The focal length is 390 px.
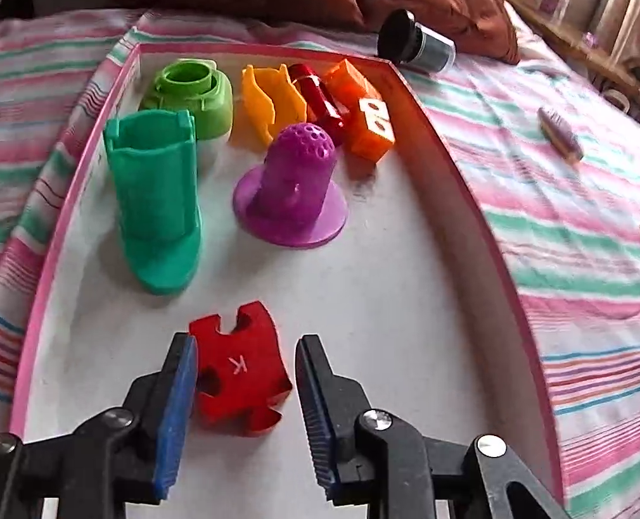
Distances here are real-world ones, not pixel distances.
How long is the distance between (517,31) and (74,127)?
2.415ft

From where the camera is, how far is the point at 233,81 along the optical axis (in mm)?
242

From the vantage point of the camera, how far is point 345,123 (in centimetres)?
22.3

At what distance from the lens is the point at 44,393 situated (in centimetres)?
10.2

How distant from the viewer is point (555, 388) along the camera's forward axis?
17.2 centimetres

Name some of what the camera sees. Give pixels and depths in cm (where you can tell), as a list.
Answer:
- light green ring [194,92]
- pink-rimmed white tray [374,307]: 17.2 cm
- red cylinder [317,95]: 22.3 cm
- purple perforated dome [298,181]: 16.7 cm
- green boot-shaped cup [156,193]: 13.6 cm

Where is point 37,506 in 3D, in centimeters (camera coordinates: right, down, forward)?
(-5.5, 5.4, 5.3)

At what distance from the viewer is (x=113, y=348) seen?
132mm

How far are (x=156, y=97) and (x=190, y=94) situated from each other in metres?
0.017

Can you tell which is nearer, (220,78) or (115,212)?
(115,212)

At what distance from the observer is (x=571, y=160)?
34.3cm

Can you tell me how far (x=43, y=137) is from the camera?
191 mm

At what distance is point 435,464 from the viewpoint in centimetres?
7.3

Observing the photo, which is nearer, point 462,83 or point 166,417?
point 166,417

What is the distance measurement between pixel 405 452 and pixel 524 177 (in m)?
0.287

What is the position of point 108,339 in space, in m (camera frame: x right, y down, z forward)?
(-0.081, 0.033, 0.133)

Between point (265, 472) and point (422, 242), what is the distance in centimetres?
13.6

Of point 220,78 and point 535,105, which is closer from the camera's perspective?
point 220,78
